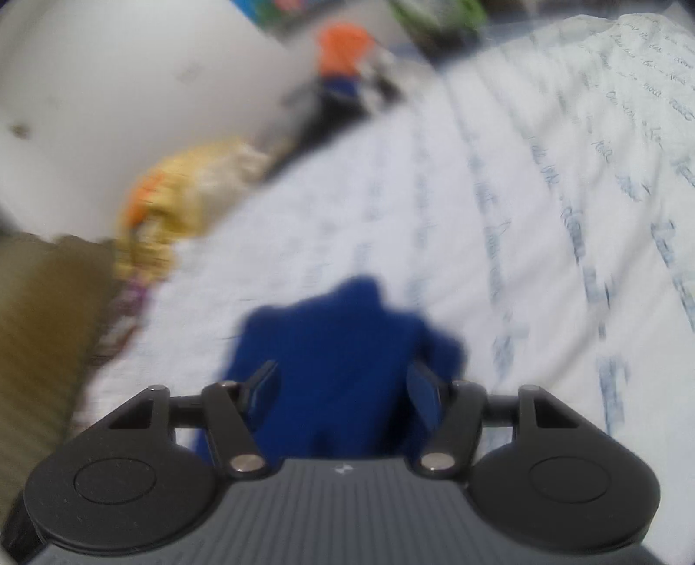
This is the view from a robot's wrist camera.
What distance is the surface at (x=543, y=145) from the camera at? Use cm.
23.8 centimeters, roughly.
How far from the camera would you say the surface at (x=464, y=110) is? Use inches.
Close to 14.6 inches.
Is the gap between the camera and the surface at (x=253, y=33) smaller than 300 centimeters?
yes
